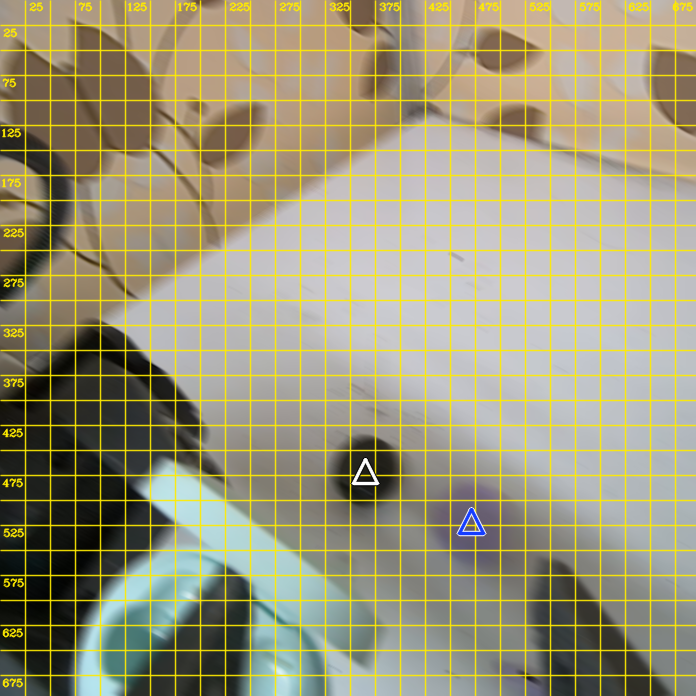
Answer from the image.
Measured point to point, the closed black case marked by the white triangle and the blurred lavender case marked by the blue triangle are 8.4 centimeters apart.
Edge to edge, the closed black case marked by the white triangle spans 4.9 centimeters.
